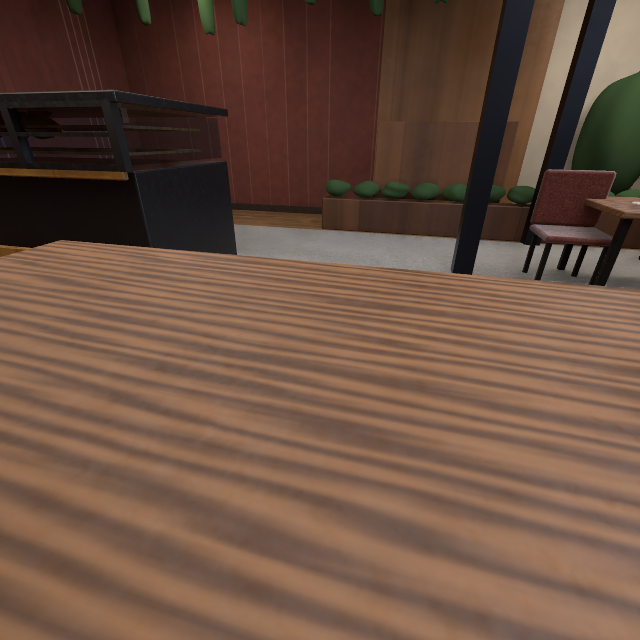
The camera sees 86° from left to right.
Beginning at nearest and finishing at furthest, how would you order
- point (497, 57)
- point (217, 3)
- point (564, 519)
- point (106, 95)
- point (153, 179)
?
1. point (564, 519)
2. point (106, 95)
3. point (153, 179)
4. point (497, 57)
5. point (217, 3)

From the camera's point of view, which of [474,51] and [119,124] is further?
[474,51]

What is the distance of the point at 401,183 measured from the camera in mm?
4631

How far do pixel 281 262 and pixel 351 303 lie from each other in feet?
1.484

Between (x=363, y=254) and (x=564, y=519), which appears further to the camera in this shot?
(x=363, y=254)

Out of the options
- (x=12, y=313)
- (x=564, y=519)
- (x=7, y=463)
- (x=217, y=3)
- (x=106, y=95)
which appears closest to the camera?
(x=564, y=519)

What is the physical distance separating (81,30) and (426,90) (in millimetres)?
5138

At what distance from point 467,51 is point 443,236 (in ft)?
8.295

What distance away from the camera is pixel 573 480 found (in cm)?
48.9

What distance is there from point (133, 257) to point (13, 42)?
5189 mm

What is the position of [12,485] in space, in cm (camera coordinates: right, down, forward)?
(-43.1, 23.2, 47.6)

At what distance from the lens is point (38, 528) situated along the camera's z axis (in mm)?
424

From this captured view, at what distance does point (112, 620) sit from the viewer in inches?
13.53

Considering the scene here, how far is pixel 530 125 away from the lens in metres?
4.841

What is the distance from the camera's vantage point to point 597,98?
4415 mm

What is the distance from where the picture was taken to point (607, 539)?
1.368ft

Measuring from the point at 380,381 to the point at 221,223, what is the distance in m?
2.954

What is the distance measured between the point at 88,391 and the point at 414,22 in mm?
6040

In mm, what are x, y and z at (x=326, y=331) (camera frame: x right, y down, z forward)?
(17, 29, 865)

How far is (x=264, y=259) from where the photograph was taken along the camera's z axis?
138.1 centimetres

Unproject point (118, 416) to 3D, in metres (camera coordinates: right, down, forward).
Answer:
(-0.353, 0.169, 0.596)

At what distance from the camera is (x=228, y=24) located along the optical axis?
5.156 meters
